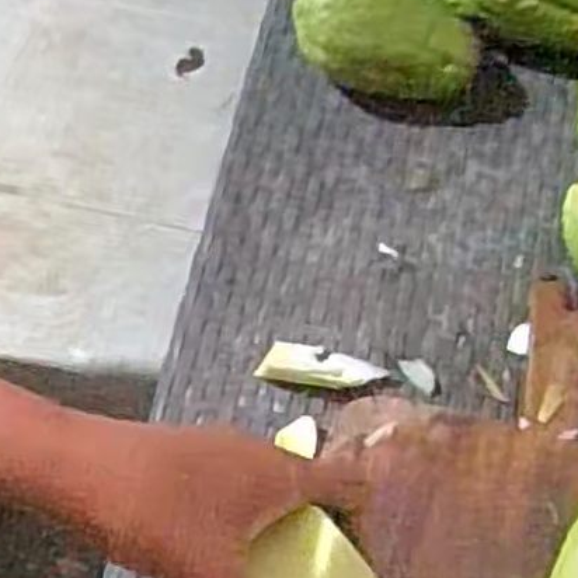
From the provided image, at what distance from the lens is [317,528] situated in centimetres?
39.0

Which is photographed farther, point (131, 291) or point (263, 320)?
point (131, 291)

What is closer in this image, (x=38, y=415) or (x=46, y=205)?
(x=38, y=415)

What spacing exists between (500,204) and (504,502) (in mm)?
213

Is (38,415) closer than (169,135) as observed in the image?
Yes

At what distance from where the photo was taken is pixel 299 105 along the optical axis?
2.247ft

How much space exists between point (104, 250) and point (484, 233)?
89.3 cm

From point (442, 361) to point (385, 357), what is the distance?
0.111 feet

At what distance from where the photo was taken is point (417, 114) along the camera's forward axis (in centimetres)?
67.9

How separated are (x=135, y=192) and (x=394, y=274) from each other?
949 mm

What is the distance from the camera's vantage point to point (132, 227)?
1.481 m

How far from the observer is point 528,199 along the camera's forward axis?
64.9 centimetres

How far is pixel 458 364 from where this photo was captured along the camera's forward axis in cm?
59.1

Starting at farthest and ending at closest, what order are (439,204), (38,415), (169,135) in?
(169,135), (439,204), (38,415)

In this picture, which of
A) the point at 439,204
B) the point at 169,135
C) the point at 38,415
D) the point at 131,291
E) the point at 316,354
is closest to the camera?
the point at 38,415

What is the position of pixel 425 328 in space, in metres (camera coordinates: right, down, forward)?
(0.081, 0.024, 0.603)

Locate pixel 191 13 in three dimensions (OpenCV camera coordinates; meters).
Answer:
(-0.153, -0.437, 1.679)

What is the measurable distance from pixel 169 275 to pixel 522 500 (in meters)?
0.948

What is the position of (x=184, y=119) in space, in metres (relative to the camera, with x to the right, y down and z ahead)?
(-0.158, -0.256, 1.596)

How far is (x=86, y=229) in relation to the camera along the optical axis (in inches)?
57.93

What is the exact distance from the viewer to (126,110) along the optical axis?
160.5cm

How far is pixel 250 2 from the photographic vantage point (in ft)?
5.529

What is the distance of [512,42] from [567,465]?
306 mm
